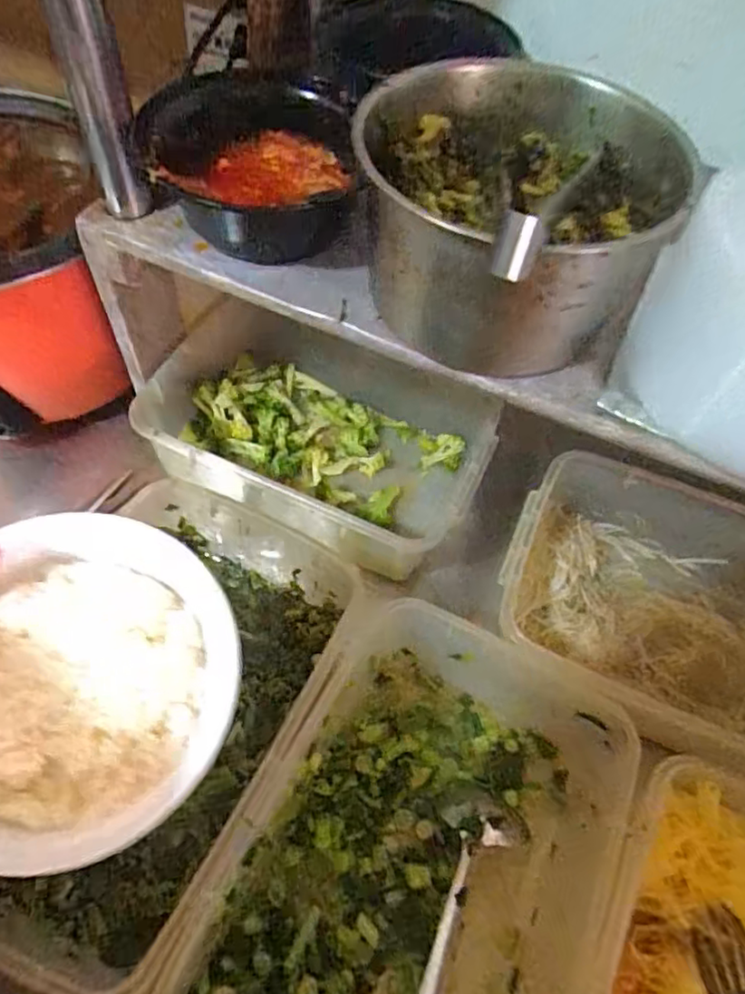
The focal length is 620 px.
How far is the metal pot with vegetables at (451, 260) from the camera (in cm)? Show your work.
Opposite edges: (353, 152), (698, 154)
Physical size ≈ 22.4 cm
Size in the image = √((698 − 353)² + (154 − 152)²) = 345 px
Depth = focal length × physical size ÷ size in the image = 620 × 22.4 ÷ 345 = 40.3 cm
